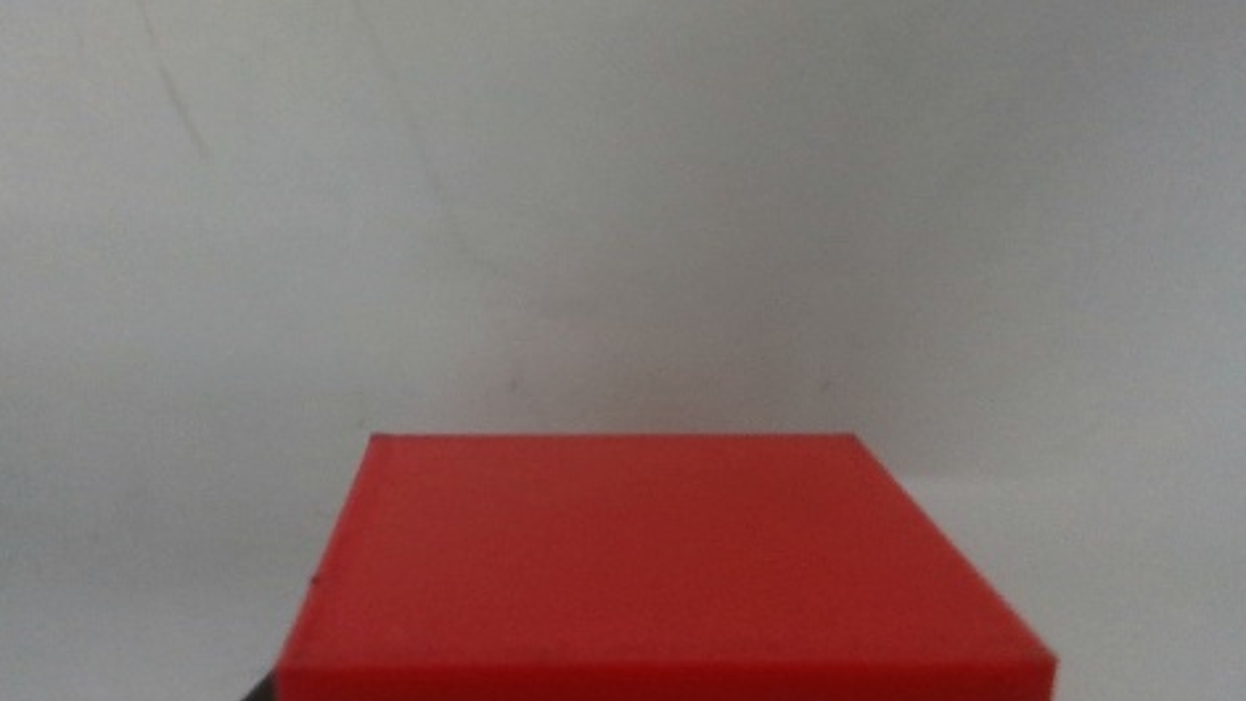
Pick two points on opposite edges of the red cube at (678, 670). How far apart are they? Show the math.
Real span ~ 5.3 cm
Opposite edges: (279, 670), (1051, 670)
Span in pixels = 1051 - 279 = 772 px
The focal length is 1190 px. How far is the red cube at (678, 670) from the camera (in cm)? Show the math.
Distance = focal length * real span / span in pixels = 1190 * 5.3 / 772 = 8.2 cm
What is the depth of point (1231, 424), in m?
0.162
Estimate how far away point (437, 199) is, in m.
0.153
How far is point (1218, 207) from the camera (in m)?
0.153
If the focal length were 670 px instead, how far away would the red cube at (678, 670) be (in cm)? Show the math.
Distance = focal length * real span / span in pixels = 670 * 5.3 / 772 = 4.6 cm
